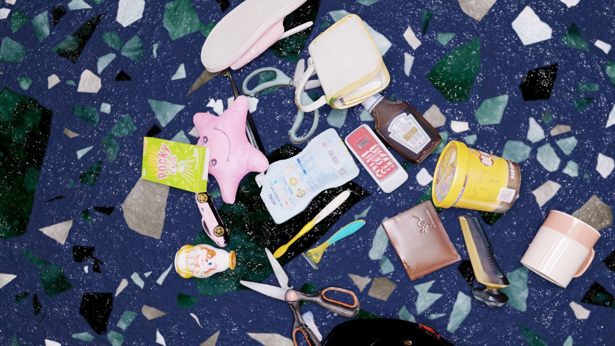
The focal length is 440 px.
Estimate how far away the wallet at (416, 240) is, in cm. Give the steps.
Opposite edges: (405, 210), (436, 270)
True span across the line of sight ≈ 12.3 cm
Span in pixels = √((436 − 405)² + (270 − 210)²) = 68 px
Depth = focal length × true span / span in pixels = 440 × 12.3 / 68 = 79.6 cm
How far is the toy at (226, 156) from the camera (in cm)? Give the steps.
Opposite edges: (197, 113), (233, 203)
True span across the line of sight ≈ 18.7 cm
Span in pixels = √((233 − 197)² + (203 − 113)²) = 97 px
Depth = focal length × true span / span in pixels = 440 × 18.7 / 97 = 84.8 cm
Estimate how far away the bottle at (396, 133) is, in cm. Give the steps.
Opposite edges: (368, 97), (427, 156)
True span across the line of sight ≈ 15.7 cm
Span in pixels = √((427 − 368)² + (156 − 97)²) = 83 px
Depth = focal length × true span / span in pixels = 440 × 15.7 / 83 = 83.2 cm
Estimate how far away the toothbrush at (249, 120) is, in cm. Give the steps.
Opposite edges: (227, 68), (262, 153)
True span across the line of sight ≈ 18.3 cm
Span in pixels = √((262 − 227)² + (153 − 68)²) = 92 px
Depth = focal length × true span / span in pixels = 440 × 18.3 / 92 = 87.5 cm
